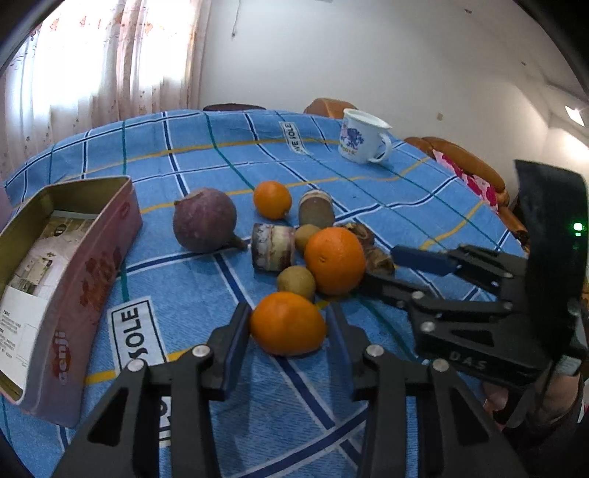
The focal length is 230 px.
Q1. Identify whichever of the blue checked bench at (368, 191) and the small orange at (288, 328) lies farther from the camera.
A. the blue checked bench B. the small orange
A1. A. the blue checked bench

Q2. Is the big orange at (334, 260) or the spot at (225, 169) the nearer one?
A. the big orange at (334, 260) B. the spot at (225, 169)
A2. A. the big orange at (334, 260)

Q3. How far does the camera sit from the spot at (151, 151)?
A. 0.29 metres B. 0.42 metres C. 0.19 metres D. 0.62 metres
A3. A. 0.29 metres

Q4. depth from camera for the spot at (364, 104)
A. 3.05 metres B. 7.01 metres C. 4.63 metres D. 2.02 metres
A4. D. 2.02 metres

